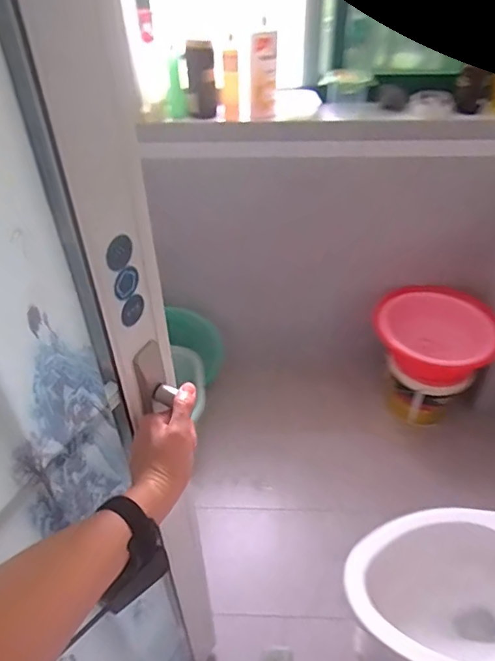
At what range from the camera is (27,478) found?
1.471ft

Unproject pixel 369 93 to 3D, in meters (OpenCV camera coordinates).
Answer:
(0.317, -0.615, 1.330)

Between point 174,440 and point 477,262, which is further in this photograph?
point 477,262

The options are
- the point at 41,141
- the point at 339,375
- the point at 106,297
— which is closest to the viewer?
the point at 41,141

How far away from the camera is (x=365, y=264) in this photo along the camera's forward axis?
2011mm

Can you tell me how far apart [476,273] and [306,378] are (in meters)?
0.786

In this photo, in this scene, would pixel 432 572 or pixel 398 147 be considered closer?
pixel 432 572

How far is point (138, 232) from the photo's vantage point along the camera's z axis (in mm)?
469

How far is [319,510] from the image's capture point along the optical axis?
1.507 metres

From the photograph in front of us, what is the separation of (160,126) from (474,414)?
57.53 inches

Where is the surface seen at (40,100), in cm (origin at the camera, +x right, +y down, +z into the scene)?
(-13.5, -15.0, 33.3)

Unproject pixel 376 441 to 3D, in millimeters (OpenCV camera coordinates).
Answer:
(530, 457, 2109)

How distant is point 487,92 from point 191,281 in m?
1.104

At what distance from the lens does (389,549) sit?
1105mm

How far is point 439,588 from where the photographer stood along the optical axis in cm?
113.4

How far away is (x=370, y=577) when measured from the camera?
3.606 feet

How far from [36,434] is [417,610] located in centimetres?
102.5

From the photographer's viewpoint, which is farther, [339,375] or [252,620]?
[339,375]

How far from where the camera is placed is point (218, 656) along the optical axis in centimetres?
132.1

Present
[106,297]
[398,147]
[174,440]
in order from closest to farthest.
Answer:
[106,297] < [174,440] < [398,147]

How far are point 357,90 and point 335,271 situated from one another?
82.5 cm

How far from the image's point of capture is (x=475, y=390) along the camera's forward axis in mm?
1858

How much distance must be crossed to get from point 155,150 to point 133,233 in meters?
1.123
